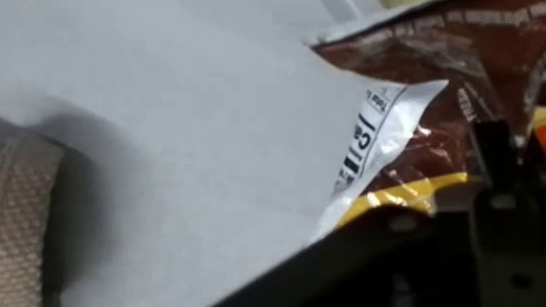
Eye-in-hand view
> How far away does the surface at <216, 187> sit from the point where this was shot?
28.9 cm
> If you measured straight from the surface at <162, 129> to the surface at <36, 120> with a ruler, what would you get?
5.0 cm
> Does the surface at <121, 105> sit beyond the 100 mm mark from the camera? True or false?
true
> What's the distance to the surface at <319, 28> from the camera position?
25.8 cm
